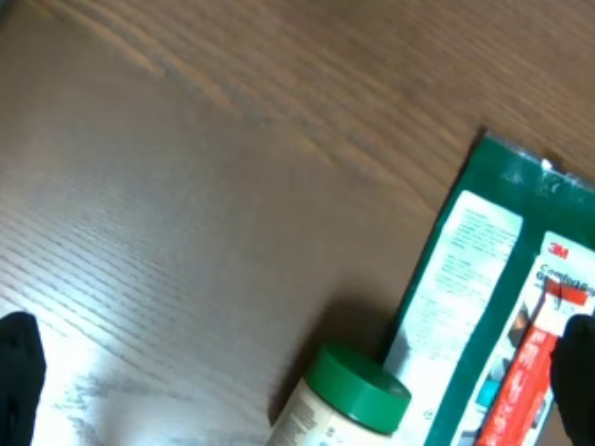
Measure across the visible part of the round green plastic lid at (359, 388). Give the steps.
Real size ~ 6.2 cm
Endpoints: (314, 362), (404, 415)
Size in the image = sqrt((404 - 314)**2 + (415 - 362)**2) = 104 px
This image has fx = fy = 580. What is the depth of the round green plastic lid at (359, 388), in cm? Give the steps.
Depth = focal length * real size / size in the image = 580 * 6.2 / 104 = 34.6 cm
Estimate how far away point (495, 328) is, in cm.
40.3
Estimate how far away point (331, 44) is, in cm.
40.1
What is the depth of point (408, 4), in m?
0.409
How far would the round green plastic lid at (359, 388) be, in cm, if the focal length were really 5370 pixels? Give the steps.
Depth = focal length * real size / size in the image = 5370 * 6.2 / 104 = 320.1 cm
